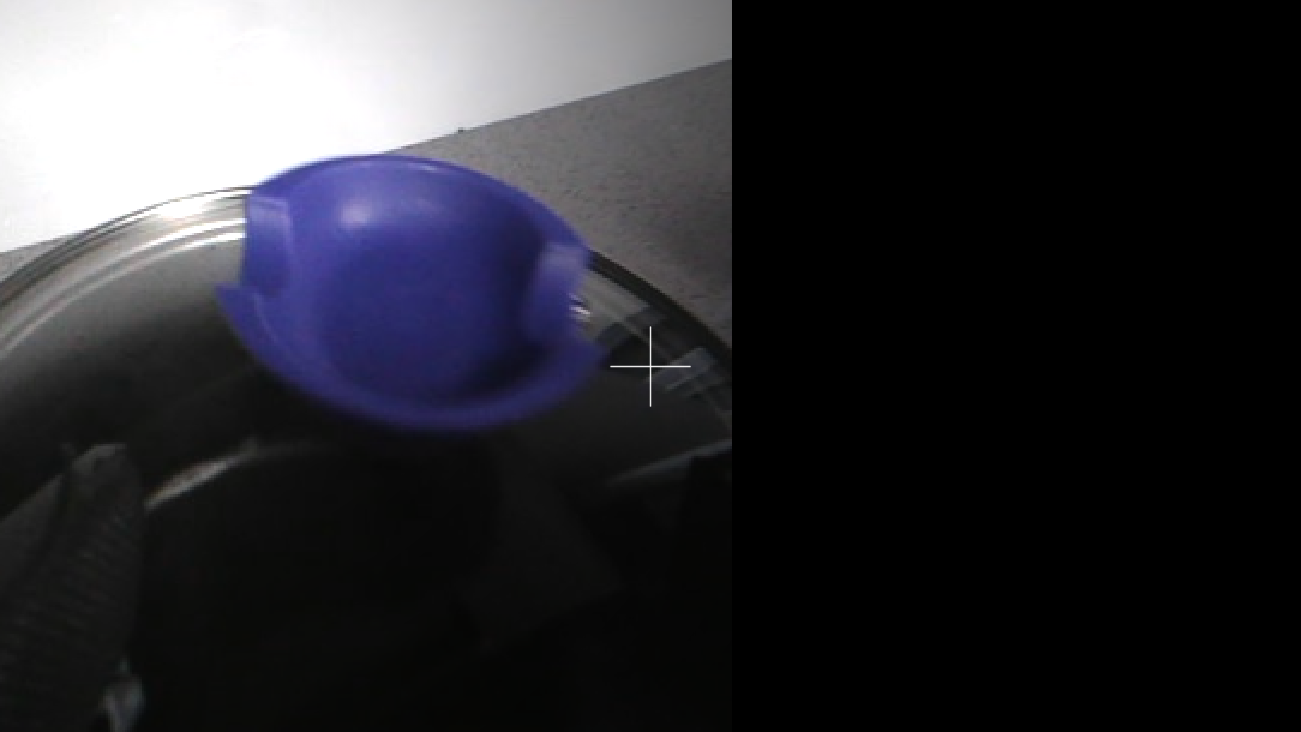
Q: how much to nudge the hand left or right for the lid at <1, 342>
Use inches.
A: Left by 3.2 inches
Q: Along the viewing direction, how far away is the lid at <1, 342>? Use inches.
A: 7.7 inches
